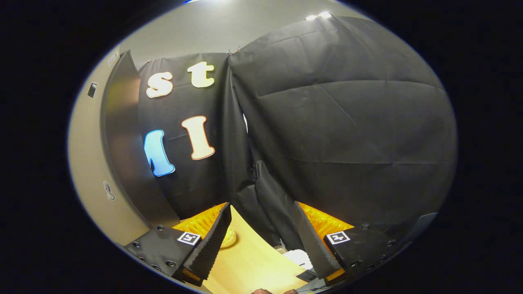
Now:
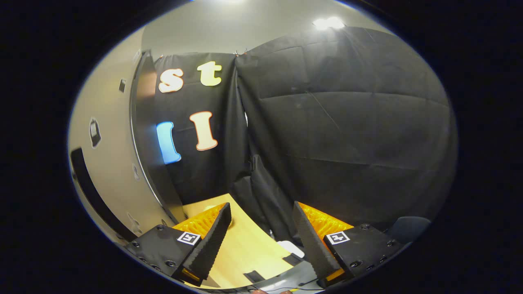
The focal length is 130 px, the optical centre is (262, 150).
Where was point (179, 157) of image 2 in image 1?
[172, 169]
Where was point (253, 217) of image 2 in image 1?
[261, 228]
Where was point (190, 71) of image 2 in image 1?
[179, 73]
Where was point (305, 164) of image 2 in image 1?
[317, 168]
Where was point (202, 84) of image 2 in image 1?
[194, 86]
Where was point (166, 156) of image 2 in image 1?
[158, 168]
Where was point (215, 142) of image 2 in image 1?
[212, 149]
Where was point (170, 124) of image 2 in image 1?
[161, 132]
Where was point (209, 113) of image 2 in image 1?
[203, 118]
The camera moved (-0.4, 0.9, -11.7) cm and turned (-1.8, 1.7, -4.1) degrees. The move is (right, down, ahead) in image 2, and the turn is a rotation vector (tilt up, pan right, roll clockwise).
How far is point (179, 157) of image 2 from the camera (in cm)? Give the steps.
Same point in image 1: (172, 169)
Lens distortion: too large to triangulate
Estimated depth: about 74.3 cm
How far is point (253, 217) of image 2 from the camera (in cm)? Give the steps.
Same point in image 1: (261, 228)
Lens distortion: too large to triangulate
Estimated depth: about 110.8 cm
